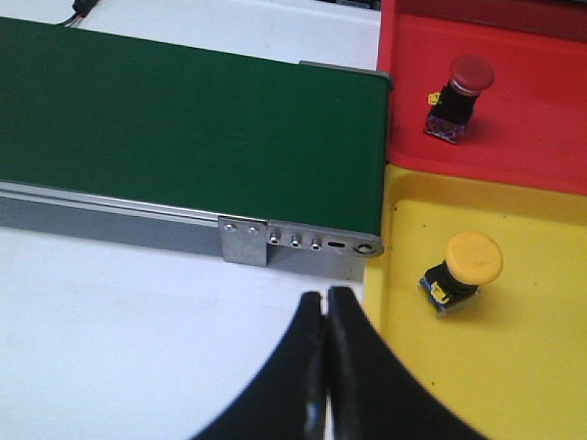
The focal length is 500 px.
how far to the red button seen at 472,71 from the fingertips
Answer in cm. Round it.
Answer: 35 cm
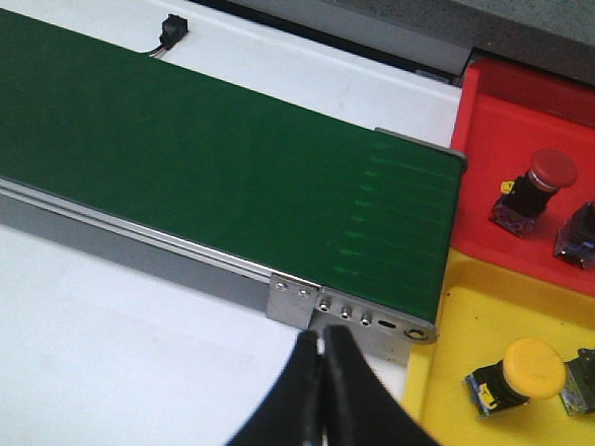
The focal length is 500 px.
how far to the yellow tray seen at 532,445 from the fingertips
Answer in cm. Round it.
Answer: 30 cm
